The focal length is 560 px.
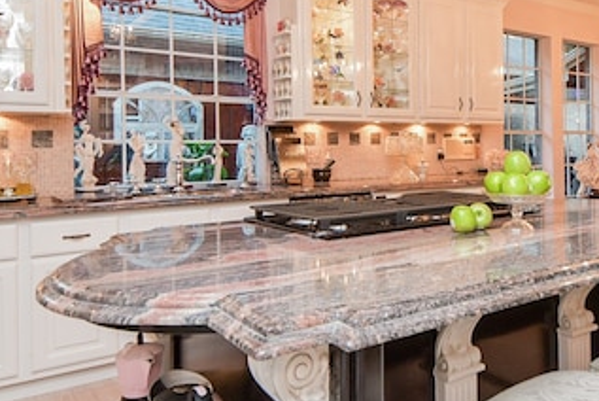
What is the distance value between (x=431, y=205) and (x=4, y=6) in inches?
106

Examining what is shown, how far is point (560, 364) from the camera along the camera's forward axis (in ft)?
5.11

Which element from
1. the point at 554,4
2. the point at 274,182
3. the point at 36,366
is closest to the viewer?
the point at 36,366

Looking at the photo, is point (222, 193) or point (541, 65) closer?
point (222, 193)

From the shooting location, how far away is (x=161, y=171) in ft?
13.3

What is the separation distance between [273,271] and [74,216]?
2.25m

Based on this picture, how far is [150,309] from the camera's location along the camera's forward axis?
1017 millimetres

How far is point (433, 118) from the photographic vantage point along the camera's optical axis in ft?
15.3

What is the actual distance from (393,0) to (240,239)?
11.1 feet

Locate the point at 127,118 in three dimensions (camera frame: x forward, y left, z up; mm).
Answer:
(3963, 1140, 572)

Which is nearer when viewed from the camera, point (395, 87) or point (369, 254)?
point (369, 254)

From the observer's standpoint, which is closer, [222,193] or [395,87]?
[222,193]

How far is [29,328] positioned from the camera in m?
3.12

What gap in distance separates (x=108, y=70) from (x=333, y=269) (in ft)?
10.3

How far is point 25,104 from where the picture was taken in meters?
3.29

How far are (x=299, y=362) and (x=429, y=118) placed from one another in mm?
3922

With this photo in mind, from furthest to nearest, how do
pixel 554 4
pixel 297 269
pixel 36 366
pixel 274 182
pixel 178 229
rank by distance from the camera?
1. pixel 554 4
2. pixel 274 182
3. pixel 36 366
4. pixel 178 229
5. pixel 297 269

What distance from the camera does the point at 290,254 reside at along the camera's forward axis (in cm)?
140

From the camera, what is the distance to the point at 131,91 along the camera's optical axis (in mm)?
3949

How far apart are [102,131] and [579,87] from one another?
535 cm

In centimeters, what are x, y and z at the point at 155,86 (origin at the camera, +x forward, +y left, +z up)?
(403, 98, 81)

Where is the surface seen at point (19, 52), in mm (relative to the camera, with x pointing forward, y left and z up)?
(3280, 1521, 834)

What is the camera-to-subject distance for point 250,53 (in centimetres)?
420
